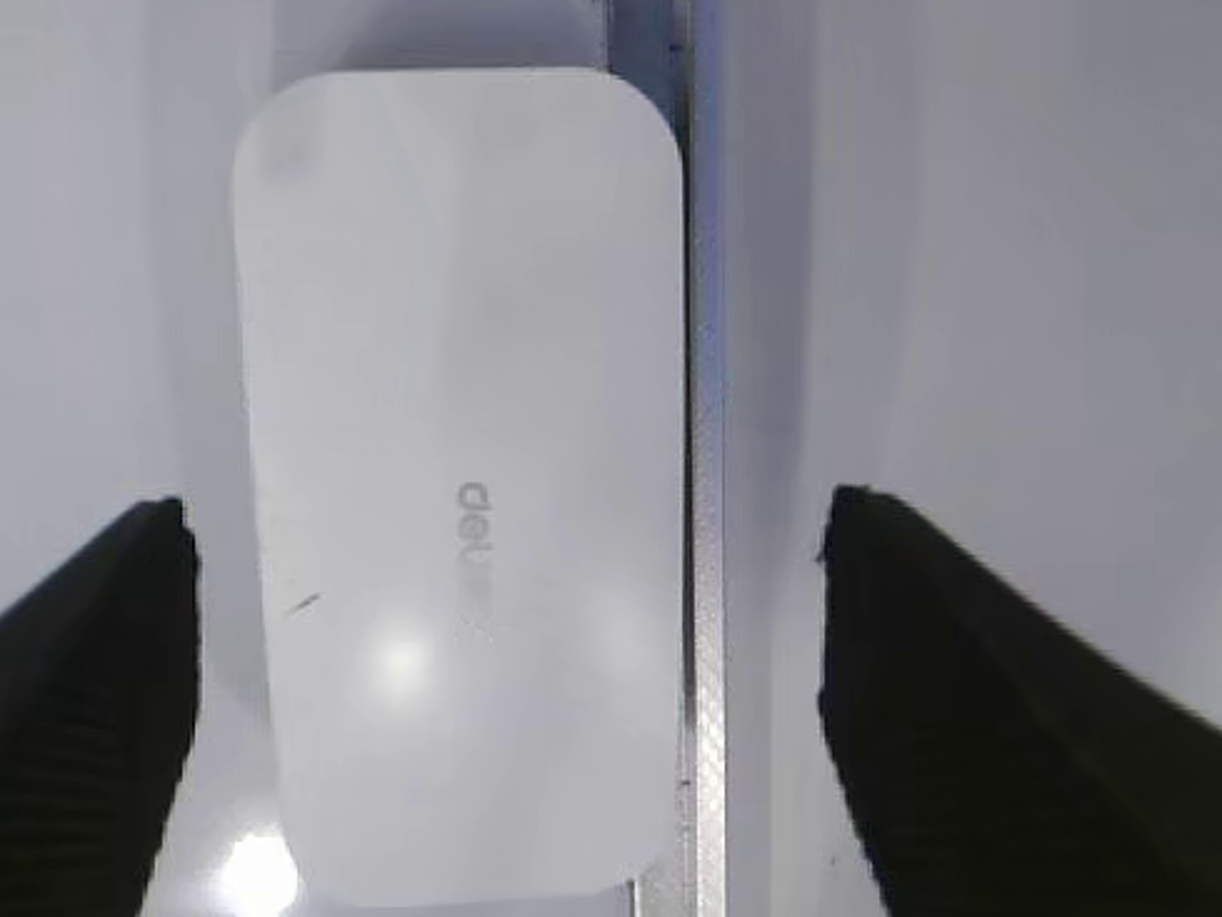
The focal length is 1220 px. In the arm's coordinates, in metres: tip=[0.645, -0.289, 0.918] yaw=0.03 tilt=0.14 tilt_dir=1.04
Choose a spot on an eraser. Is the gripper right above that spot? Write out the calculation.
Eraser: at (461, 483)
Going straight down, the gripper lands at: (473, 386)
Offset right in the picture ~ -0.002 m
Offset up in the picture ~ -0.015 m
Picture right, in the arm's axes = (cos(yaw), sin(yaw)) = (cos(0.03), sin(0.03)) = (1.000, 0.030)
Picture up, in the arm's axes = (-sin(yaw), cos(yaw)) = (-0.030, 1.000)
Move = offset right * picture right + offset up * picture up = -0.002 * (1.000, 0.030) + (-0.015) * (-0.030, 1.000) = (-0.002, -0.015) m
Target = tip + move = (0.645, -0.289) + (-0.002, -0.015) = (0.643, -0.304) m
Distance to move = sqrt((-0.002)**2 + (-0.015)**2) = 0.015 m
Lined up (within 0.02 m)? 0.015 < 0.02, so yes
